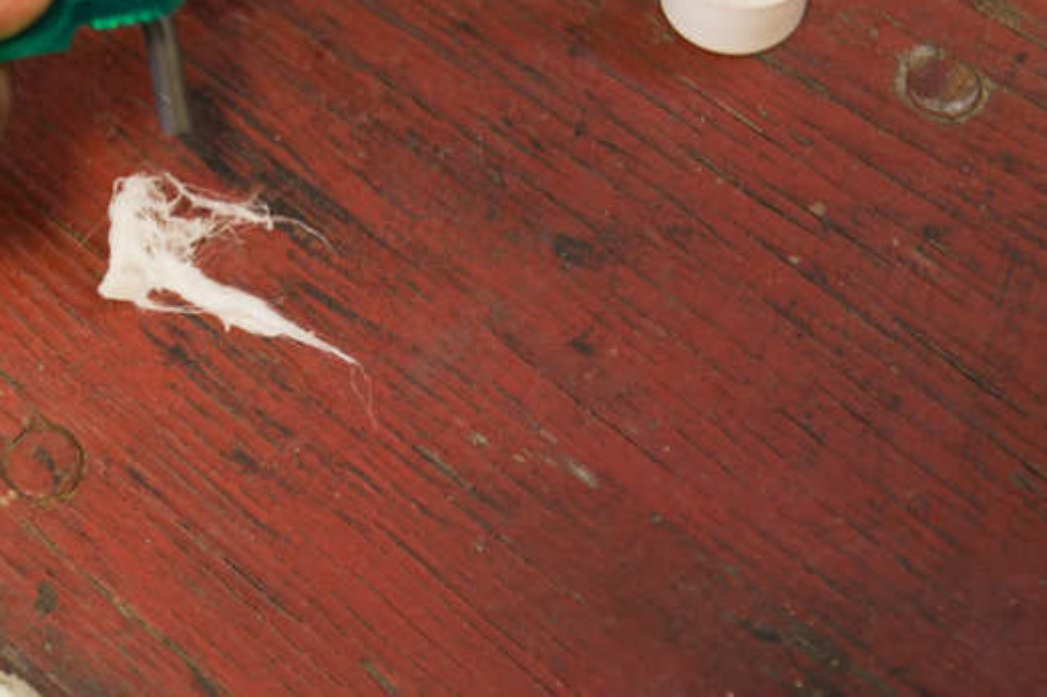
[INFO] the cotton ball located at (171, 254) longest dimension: 5.4cm
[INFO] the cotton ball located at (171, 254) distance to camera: 36.0cm
